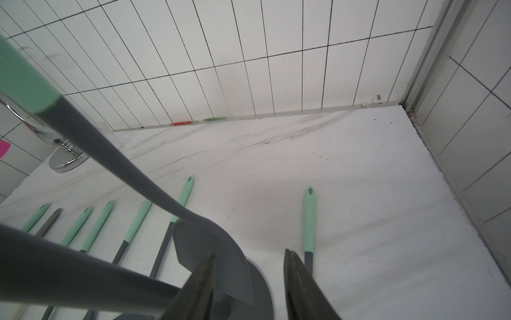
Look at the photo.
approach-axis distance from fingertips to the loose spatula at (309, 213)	6.9 inches
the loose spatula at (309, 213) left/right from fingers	4.0 inches right
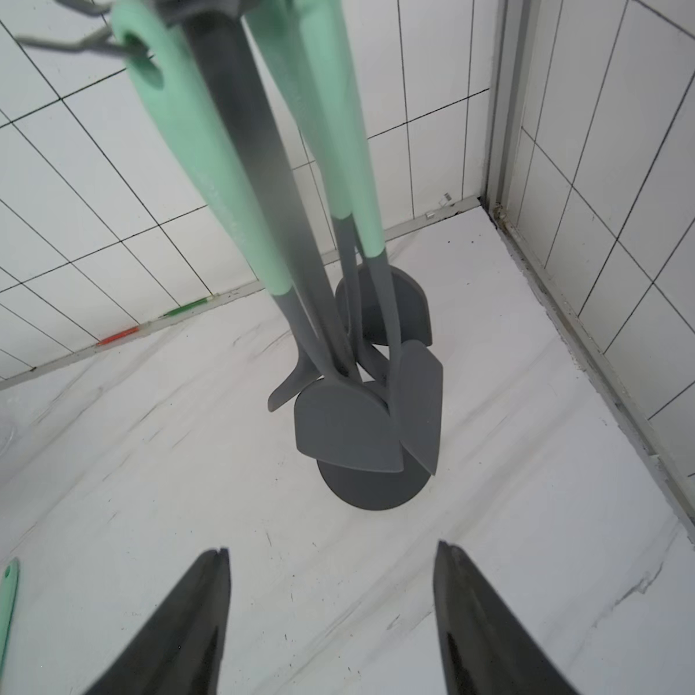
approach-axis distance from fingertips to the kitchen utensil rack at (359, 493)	9.9 inches
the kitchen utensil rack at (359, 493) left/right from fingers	1.3 inches right
